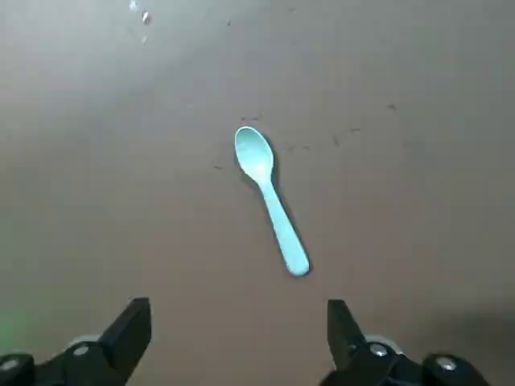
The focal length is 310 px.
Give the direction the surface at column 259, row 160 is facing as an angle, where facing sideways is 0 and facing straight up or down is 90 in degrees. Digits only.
87
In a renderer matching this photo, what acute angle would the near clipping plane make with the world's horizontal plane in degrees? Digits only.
17
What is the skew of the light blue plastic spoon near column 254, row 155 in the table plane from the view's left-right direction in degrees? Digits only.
65
